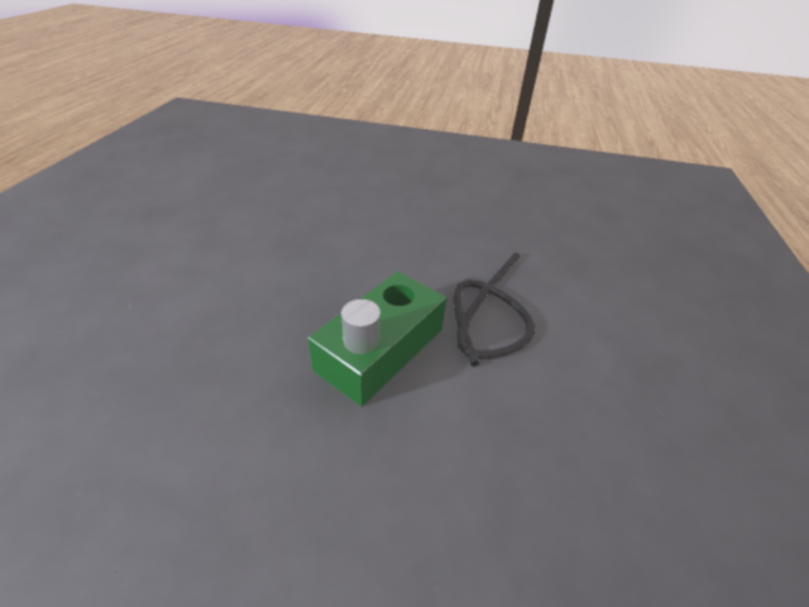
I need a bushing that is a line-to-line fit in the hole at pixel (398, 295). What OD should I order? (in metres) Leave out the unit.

0.022

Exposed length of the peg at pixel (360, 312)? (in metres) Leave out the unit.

0.023

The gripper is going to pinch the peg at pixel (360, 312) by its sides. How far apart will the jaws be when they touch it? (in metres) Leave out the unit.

0.022

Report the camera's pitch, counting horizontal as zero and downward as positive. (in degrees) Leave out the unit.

43

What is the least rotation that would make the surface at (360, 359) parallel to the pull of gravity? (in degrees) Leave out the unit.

87

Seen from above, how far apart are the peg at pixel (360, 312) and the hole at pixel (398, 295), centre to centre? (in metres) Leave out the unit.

0.047

